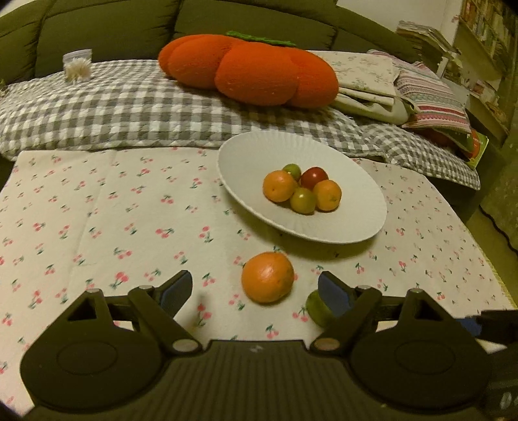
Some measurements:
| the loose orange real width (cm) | 4 |
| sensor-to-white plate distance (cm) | 30 |
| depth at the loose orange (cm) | 17 |
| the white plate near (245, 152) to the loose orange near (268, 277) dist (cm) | 18 |
